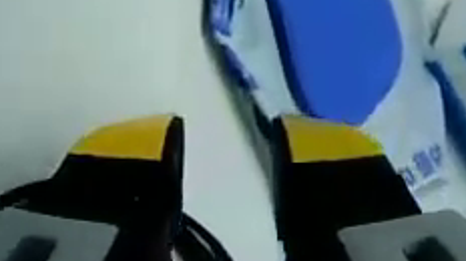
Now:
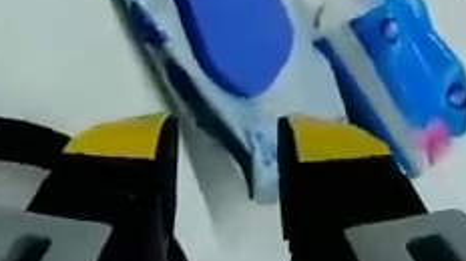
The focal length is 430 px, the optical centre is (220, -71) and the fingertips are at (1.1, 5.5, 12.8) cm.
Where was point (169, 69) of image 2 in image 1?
[258, 118]
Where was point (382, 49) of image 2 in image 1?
out of view
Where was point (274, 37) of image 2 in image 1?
[380, 61]
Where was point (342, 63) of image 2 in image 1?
[452, 88]
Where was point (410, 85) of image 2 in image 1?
out of view
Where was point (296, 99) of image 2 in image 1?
[394, 129]
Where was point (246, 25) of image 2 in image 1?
[349, 51]
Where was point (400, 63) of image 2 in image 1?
out of view
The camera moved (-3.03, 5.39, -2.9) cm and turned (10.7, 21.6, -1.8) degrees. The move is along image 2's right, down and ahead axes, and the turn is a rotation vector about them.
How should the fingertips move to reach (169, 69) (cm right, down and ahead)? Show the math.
In image 1: (258, 118)
Lens distortion: large, but it mostly cancels out here
Corrected for the turn = (258, 118) rotated by (-10.7, -21.6, 1.8) degrees = (78, 235)
Disparity in y = 235 − 69 = 166 px
Pixels from centre = 235 − (-71) = 306 px
Depth = (focal length × move down − pixels from centre × move ahead) ÷ disparity = (430 × 5.39 − 306 × (-2.9)) ÷ 166 = (2317.7 − (-887.4)) ÷ 166 = 3205.1 ÷ 166 = 19.3 cm
Right of the camera ≈ -2.4 cm
Down from the camera ≈ 6.6 cm
From the fingertips = (right, down, depth) − fingertips = (-2.4, 6.6, 19.3) − (1.1, 5.5, 12.8) = (-3.5, 1.1, 6.5) cm
If I closed now, would that point be between the fingertips? no
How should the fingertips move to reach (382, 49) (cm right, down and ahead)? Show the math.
In image 1: out of view, so can't triangulate
Depth by eye ≈ 26.5 cm
Right of the camera ≈ 10.8 cm
Down from the camera ≈ 8.0 cm
From the fingertips = (right, down, depth) − fingertips = (10.8, 8.0, 26.5) − (1.1, 5.5, 12.8) = (9.7, 2.5, 13.7) cm
If I closed now, would that point be between the fingertips? no
